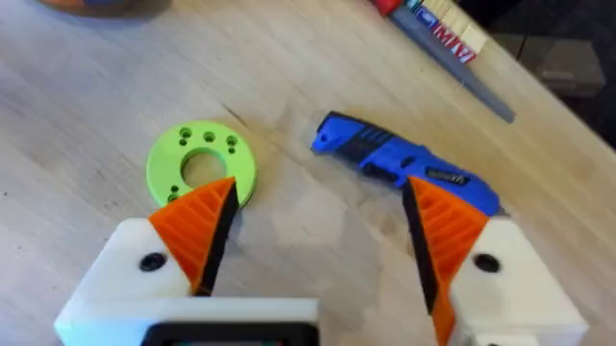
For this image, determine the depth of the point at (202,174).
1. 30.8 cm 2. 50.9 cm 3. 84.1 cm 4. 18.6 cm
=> 1. 30.8 cm
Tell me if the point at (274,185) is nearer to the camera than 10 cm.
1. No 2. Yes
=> 1. No
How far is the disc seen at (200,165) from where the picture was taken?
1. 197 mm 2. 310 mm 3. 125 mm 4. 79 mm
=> 2. 310 mm
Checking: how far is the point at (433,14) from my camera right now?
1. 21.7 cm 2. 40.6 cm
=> 2. 40.6 cm
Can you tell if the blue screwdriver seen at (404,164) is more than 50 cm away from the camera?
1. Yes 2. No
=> 2. No
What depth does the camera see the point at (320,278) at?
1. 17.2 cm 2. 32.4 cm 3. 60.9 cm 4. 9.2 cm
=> 2. 32.4 cm
